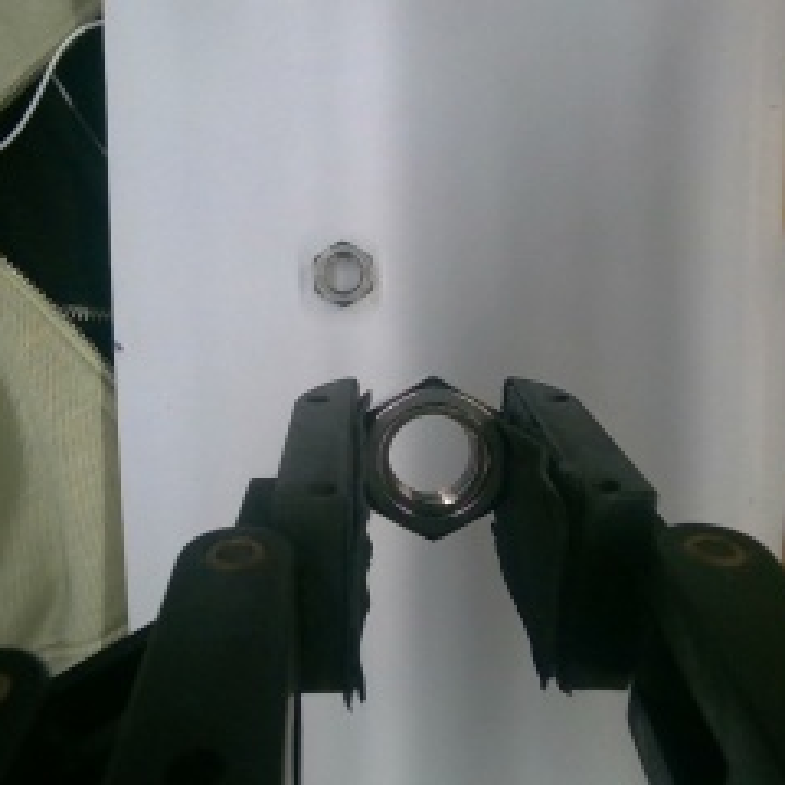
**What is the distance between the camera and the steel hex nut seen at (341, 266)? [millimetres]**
About 262 mm.

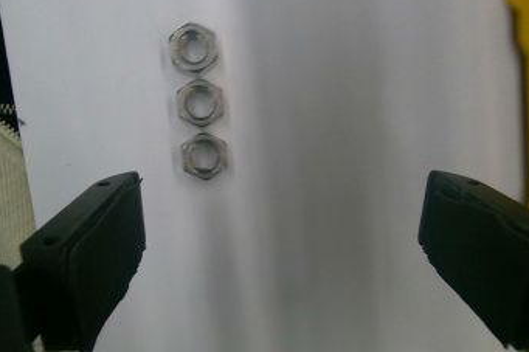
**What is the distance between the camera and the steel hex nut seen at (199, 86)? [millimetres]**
About 162 mm.

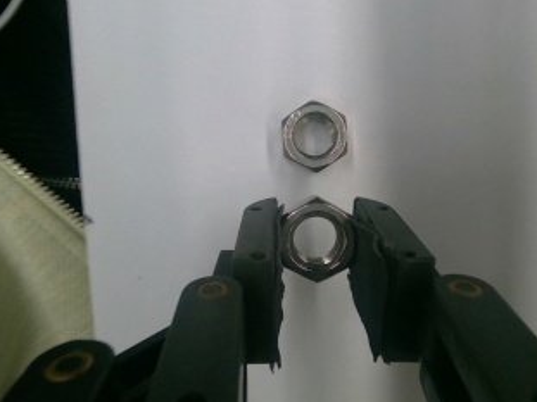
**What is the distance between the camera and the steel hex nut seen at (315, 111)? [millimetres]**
About 124 mm.

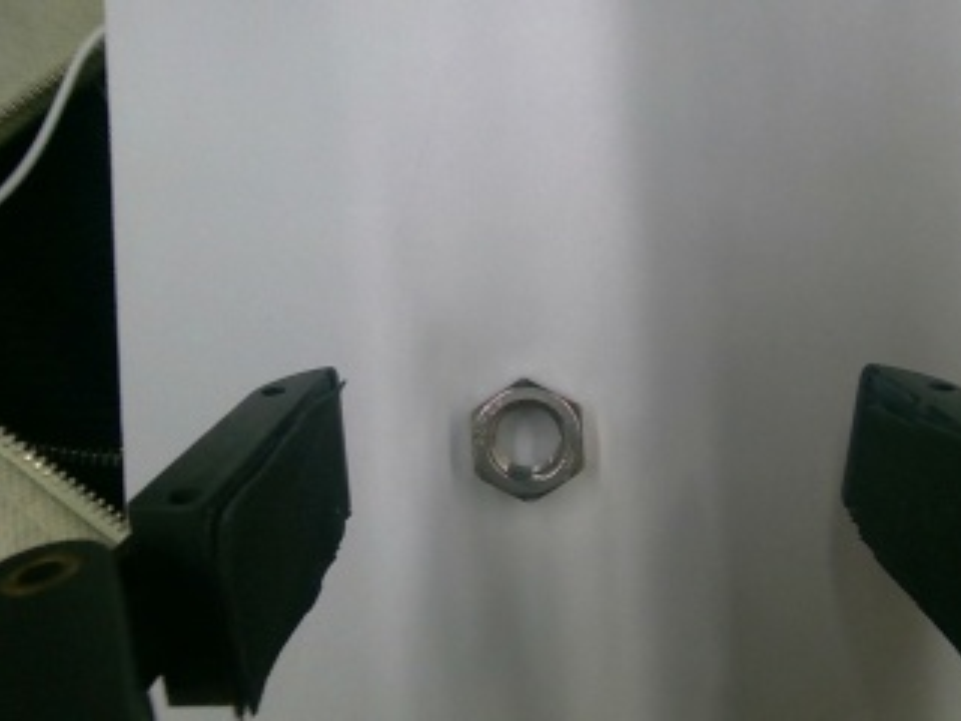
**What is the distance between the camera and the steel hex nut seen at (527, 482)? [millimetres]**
About 129 mm.

